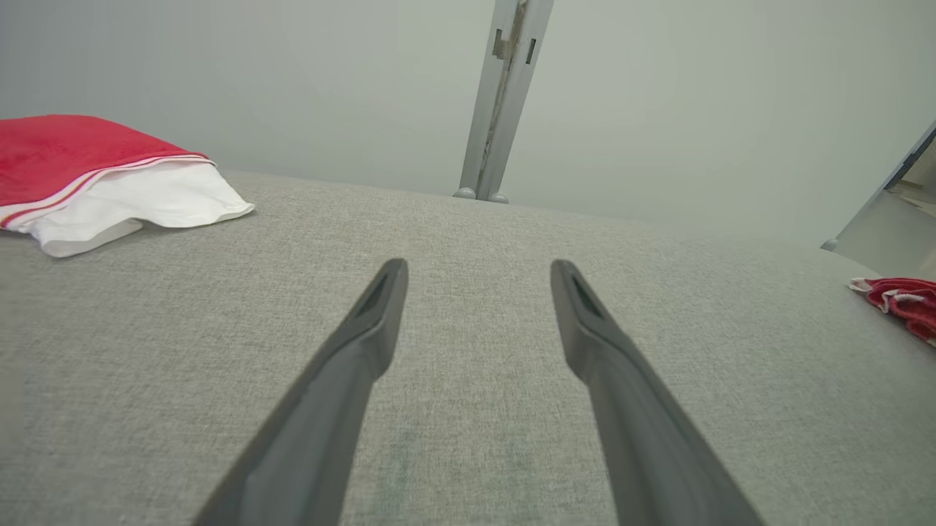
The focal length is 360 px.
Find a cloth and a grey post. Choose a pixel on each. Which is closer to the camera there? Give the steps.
Cloth: pixel (110, 183), depth ≈ 24.8 cm
Grey post: pixel (505, 94), depth ≈ 57.7 cm
Depths: 24.8 < 57.7
Closer to the camera: cloth
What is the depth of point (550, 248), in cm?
30.2
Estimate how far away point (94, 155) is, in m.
0.27
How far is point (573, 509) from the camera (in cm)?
14.1
